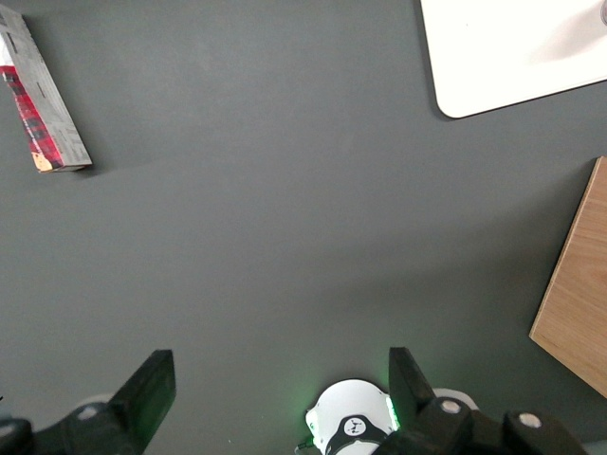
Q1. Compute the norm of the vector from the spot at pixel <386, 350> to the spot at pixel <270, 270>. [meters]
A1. approx. 0.276 m

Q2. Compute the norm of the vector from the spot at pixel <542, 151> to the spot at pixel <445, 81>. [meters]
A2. approx. 0.208 m

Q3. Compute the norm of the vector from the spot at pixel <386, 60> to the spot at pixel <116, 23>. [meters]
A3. approx. 0.426 m

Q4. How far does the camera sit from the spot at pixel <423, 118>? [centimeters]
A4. approx. 60.6 cm

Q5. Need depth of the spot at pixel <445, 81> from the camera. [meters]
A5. approx. 0.591 m

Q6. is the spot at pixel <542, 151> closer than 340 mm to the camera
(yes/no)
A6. no

